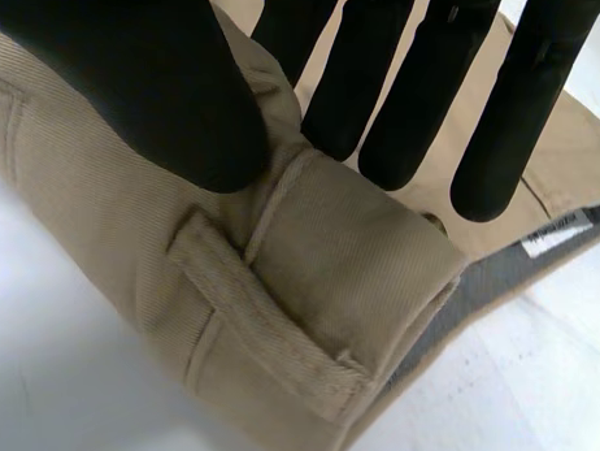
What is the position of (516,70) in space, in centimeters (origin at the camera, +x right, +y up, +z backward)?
(5.0, 3.6, -11.5)

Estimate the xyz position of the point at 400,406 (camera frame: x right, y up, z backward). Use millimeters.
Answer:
(36, -63, -181)

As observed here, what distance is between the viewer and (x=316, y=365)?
0.113 m

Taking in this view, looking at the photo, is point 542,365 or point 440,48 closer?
point 440,48

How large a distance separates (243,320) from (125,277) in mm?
34

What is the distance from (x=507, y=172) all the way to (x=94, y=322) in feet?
0.380

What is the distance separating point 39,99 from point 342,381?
0.097m

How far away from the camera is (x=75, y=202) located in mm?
129

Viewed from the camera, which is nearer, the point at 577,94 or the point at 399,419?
the point at 399,419

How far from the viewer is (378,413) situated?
0.549 feet

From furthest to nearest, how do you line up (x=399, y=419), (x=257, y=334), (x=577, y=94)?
(x=577, y=94), (x=399, y=419), (x=257, y=334)

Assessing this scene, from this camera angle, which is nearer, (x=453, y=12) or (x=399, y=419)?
(x=453, y=12)

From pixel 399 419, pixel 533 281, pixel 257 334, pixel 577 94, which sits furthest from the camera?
pixel 577 94

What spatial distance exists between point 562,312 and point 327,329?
18.1 cm

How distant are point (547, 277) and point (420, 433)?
120 mm

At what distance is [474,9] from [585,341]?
0.191 metres

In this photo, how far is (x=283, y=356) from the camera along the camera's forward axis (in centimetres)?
11.4

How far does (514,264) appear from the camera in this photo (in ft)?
0.806

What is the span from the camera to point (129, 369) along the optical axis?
14.3cm

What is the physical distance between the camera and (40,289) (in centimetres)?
14.3

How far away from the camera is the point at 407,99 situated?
0.411ft

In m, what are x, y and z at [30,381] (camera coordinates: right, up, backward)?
(-0.068, -0.039, -0.133)

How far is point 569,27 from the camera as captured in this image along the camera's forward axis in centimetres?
10.6
